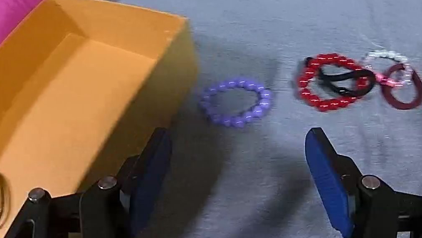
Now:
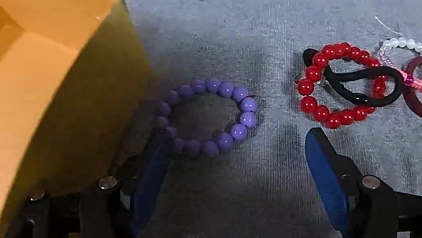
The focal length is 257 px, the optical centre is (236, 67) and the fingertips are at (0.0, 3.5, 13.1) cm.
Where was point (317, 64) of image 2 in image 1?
[311, 67]
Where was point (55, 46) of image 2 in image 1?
[125, 53]
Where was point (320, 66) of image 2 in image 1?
[314, 68]
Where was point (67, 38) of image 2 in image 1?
[135, 48]
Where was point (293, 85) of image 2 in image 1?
[297, 82]
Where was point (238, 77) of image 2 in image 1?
[258, 77]
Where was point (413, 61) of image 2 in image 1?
[393, 67]
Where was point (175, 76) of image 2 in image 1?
[212, 77]
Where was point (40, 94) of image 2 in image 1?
[114, 91]
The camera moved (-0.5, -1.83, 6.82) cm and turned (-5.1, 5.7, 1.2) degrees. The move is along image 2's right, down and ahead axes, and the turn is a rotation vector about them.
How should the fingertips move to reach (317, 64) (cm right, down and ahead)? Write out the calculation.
Same point in image 1: (311, 67)
Lens distortion: small
Without the rotation = (311, 67) rotated by (5.1, -5.7, -1.2) degrees = (284, 43)
Disparity in x = 284 - 317 = -33 px
Pixels from centre = 284 - 236 = 48 px
Depth = (focal length · move right - pixels from centre · move ahead) / disparity = (257 · (-0.5) - 48 · 6.82) / (-33) = (-128.5 - 327.36) / (-33) = -455.86 / (-33) = 13.8 cm
Right of the camera ≈ 4.5 cm
Down from the camera ≈ -0.1 cm
Offset = (right, down, depth) - fingertips = (4.5, -0.1, 13.8) - (0.0, 3.5, 13.1) = (4.5, -3.6, 0.7) cm
If I closed now, would that point be between the fingertips? no
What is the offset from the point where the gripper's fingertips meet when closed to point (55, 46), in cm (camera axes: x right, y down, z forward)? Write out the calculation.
Same point in image 1: (125, 53)
Lens distortion: too large to triangulate
Depth by eye ≈ 16.2 cm
Right of the camera ≈ -14.0 cm
Down from the camera ≈ -1.6 cm
Offset = (right, down, depth) - fingertips = (-14.0, -1.6, 16.2) - (0.0, 3.5, 13.1) = (-14.0, -5.1, 3.1) cm
If I closed now, would that point be between the fingertips? no
